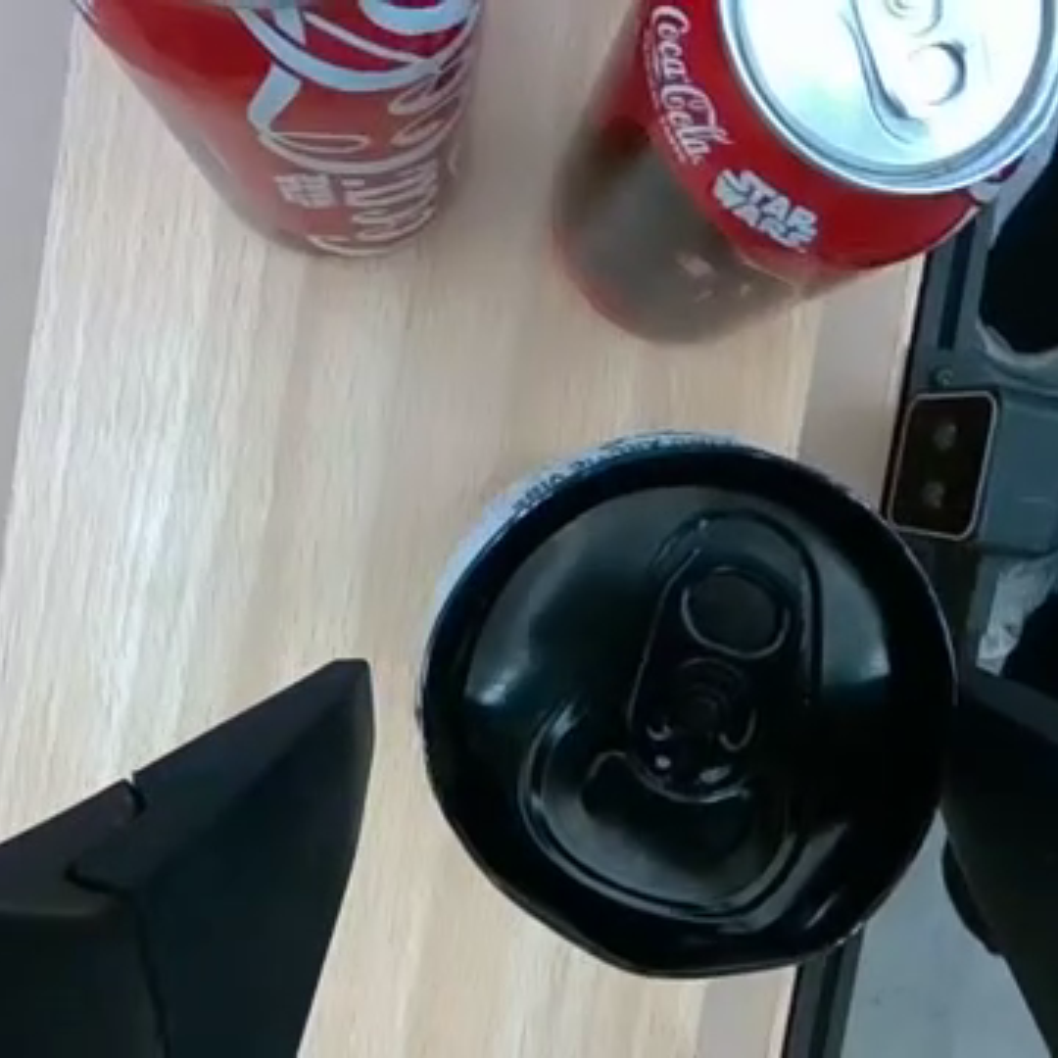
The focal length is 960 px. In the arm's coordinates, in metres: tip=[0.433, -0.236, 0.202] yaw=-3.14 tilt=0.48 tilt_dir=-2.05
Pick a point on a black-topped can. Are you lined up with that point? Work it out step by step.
Black-topped can: at (686, 700)
Where the gripper would land: (649, 706)
Offset right in the picture ~ -0.002 m
Offset up in the picture ~ 0.002 m
Picture right, in the arm's axes = (cos(yaw), sin(yaw)) = (cos(-3.14), sin(-3.14)) = (-1.000, -0.002)
Picture up, in the arm's axes = (-sin(yaw), cos(yaw)) = (0.002, -1.000)
Move = offset right * picture right + offset up * picture up = -0.002 * (-1.000, -0.002) + 0.002 * (0.002, -1.000) = (0.002, -0.002) m
Target = tip + move = (0.433, -0.236) + (0.002, -0.002) = (0.435, -0.238) m
Distance to move = sqrt(0.002**2 + (-0.002)**2) = 0.003 m
Lined up (within 0.02 m)? 0.003 < 0.02, so yes
